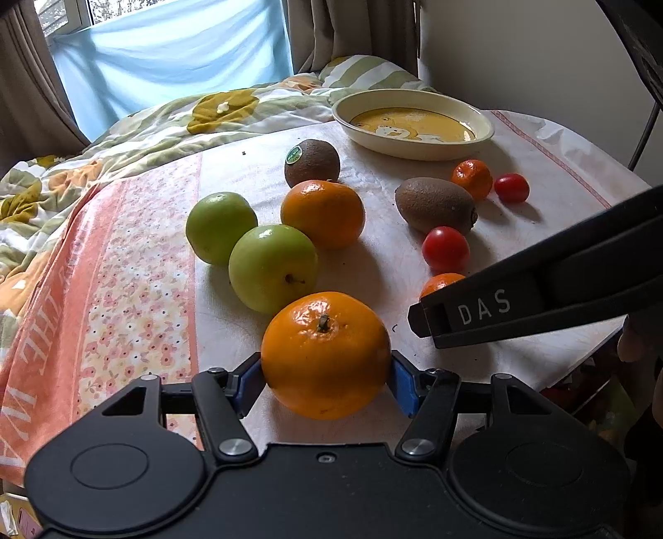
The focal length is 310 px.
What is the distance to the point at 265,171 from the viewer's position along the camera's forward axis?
0.305 metres

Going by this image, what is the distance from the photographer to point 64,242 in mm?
230

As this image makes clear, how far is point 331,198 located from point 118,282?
7.60 inches

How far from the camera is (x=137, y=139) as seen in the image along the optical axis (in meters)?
0.855

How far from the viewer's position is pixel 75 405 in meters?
0.154

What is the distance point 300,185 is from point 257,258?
6.7cm

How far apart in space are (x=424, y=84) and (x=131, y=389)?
3.912 ft

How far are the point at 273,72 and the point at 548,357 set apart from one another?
5.242 ft

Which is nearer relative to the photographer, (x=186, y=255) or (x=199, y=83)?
(x=186, y=255)

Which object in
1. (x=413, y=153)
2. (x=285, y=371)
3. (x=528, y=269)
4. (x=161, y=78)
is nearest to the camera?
(x=528, y=269)

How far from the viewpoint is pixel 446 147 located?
0.259 metres

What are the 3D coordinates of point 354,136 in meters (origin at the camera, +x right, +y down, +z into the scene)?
(0.029, -0.159, 0.296)

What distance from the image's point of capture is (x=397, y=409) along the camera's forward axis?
15.0 cm

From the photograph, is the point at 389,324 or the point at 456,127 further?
the point at 456,127

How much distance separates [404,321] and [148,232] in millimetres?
246

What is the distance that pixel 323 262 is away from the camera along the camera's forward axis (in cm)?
21.8

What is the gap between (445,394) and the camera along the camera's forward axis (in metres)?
0.084

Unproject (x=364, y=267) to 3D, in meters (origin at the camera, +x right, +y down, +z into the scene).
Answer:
(0.026, -0.014, 0.212)

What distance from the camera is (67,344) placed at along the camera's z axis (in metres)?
0.185

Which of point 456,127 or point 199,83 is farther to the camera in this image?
point 199,83

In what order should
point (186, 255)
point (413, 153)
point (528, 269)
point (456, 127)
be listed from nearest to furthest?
point (528, 269), point (186, 255), point (413, 153), point (456, 127)

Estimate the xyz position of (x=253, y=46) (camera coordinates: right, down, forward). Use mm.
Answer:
(-352, -1158, 1113)

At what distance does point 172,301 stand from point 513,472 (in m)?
0.222
